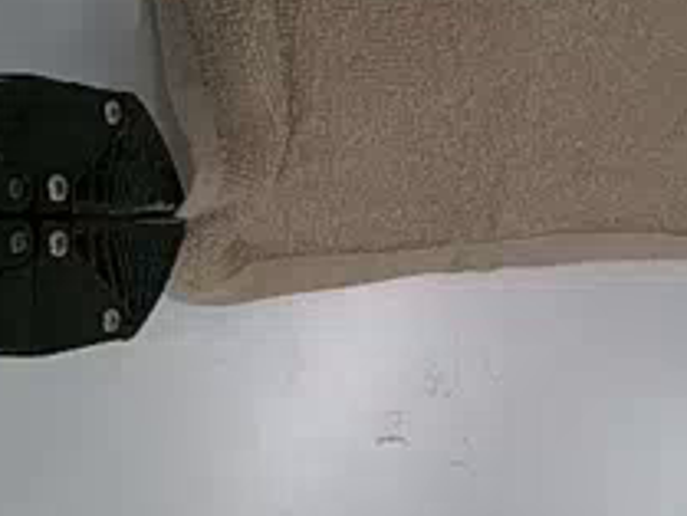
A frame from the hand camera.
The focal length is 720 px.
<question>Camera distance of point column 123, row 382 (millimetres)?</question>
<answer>Roughly 275 millimetres from the viewpoint.</answer>
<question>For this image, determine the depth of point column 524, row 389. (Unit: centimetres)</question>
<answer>It's roughly 36.8 centimetres from the lens.</answer>
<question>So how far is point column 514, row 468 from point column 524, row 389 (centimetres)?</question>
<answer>Roughly 5.1 centimetres in a straight line.</answer>
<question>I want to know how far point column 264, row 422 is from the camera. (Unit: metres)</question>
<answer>I'd estimate 0.307 metres.</answer>
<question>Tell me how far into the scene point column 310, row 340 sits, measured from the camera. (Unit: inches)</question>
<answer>Point column 310, row 340 sits about 11.9 inches away.</answer>
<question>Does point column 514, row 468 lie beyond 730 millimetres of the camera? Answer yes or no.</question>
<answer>No.</answer>
